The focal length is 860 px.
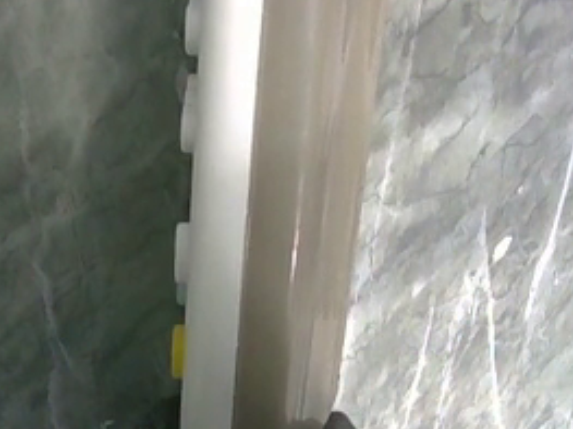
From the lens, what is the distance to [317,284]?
0.105 meters

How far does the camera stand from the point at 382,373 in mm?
199

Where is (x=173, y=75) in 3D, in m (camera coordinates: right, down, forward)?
(-0.017, -0.021, 0.135)

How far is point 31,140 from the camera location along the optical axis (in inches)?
4.77

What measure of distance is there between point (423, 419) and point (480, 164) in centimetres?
6.8

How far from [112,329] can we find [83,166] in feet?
0.093

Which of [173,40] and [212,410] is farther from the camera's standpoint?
[173,40]

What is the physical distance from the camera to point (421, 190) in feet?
0.620

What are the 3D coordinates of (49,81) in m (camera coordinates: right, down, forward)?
(-0.033, -0.018, 0.121)

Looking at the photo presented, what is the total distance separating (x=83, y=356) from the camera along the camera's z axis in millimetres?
137

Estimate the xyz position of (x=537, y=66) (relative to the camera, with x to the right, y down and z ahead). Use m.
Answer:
(0.059, -0.035, 0.207)

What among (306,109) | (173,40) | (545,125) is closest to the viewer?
(306,109)

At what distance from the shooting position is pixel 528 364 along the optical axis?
25.3 cm

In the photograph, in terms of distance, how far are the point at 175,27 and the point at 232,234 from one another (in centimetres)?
4.8

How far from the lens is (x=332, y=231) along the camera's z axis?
0.107 metres

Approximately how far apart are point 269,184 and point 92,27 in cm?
4.4

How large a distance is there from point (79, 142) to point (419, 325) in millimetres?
106

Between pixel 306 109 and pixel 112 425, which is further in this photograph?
pixel 112 425

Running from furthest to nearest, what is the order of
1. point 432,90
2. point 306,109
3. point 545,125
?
point 545,125 → point 432,90 → point 306,109

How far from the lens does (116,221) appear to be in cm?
13.5

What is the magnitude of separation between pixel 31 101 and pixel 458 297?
0.127 metres

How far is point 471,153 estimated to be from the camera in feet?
0.651
